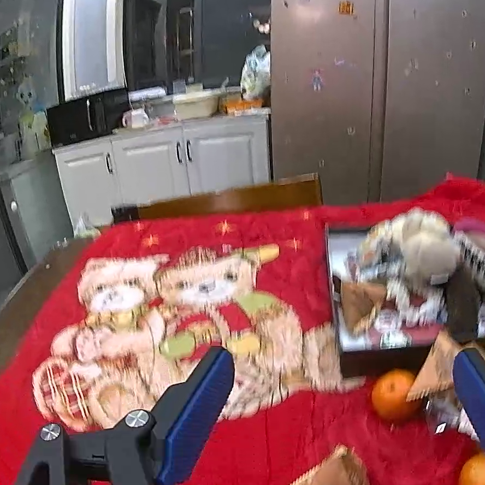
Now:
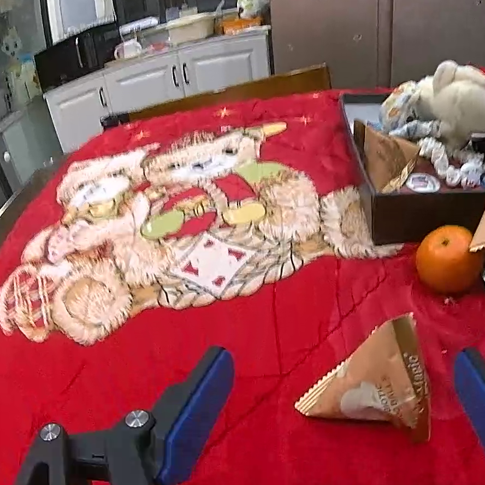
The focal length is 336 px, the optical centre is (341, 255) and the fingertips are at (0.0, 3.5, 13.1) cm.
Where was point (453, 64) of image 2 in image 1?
[419, 213]
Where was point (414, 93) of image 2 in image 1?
[386, 236]
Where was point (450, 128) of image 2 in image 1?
[413, 271]
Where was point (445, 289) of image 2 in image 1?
[392, 418]
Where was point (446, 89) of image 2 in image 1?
[412, 239]
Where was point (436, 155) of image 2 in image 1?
[400, 298]
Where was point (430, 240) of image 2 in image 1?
[382, 383]
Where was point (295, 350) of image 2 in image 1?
[280, 459]
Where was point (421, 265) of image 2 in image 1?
[375, 400]
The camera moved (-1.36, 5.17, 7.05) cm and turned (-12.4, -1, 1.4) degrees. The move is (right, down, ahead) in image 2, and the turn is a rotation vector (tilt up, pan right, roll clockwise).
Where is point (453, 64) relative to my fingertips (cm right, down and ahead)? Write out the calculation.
Match in image 1: (419, 213)
Lens distortion: too large to triangulate
Depth by eye ≈ 24.7 cm
Right of the camera ≈ 9.7 cm
Down from the camera ≈ -16.7 cm
From the fingertips = (right, down, depth) - fingertips = (9.7, -16.7, 24.7) - (0.0, 3.5, 13.1) = (9.7, -20.2, 11.6) cm
If I closed now, would that point be between the fingertips? no
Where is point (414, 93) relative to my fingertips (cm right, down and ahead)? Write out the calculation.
Match in image 1: (386, 236)
Lens distortion: too large to triangulate
Depth by eye ≈ 28.6 cm
Right of the camera ≈ 6.8 cm
Down from the camera ≈ -15.4 cm
From the fingertips = (right, down, depth) - fingertips = (6.8, -15.4, 28.6) - (0.0, 3.5, 13.1) = (6.8, -18.9, 15.5) cm
If I closed now, would that point be between the fingertips? no
